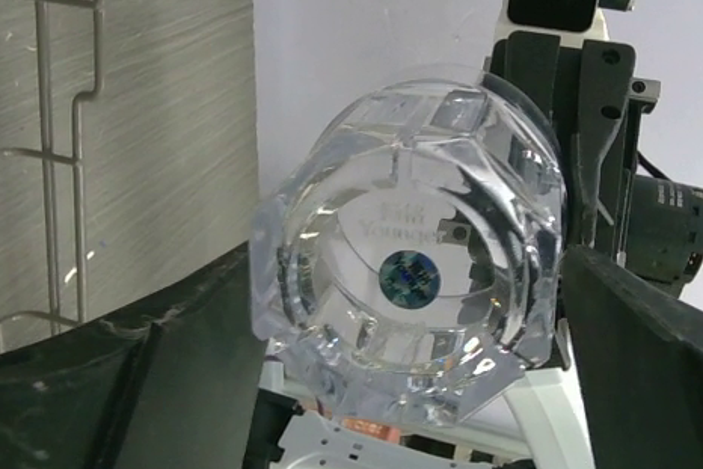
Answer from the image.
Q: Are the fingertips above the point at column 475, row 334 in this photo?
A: Yes.
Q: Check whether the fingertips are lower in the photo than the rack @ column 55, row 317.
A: No.
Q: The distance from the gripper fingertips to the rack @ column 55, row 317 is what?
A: Something like 37.6 centimetres.
